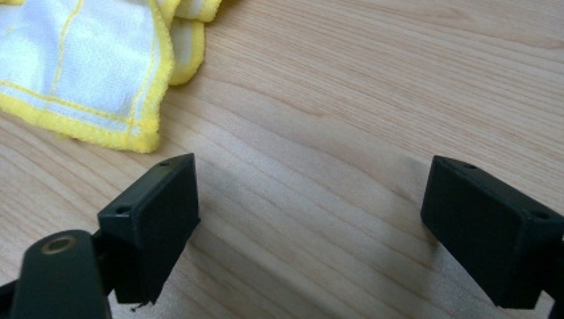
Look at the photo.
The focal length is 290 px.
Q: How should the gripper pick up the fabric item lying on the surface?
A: It should pinch a raised fold of the fabric and lift it gently.
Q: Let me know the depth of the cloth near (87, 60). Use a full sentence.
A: The camera sees the cloth near (87, 60) at a depth of 10.8 centimetres.
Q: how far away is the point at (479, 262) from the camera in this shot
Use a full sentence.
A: The camera is separated from the point at (479, 262) by 6.9 centimetres.
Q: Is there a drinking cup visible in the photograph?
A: No, there is no drinking cup in view.
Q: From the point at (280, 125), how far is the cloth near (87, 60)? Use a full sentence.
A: The estimated distance from the cloth near (87, 60) to the point at (280, 125) is 7.7 centimetres.
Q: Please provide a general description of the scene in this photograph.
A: A pale cloth with yellow edging lies crumpled at the upper left of a light wood-grain surface. Two dark gripper fingers extend into view from the lower left and the right. The surface between the fingers is clear.
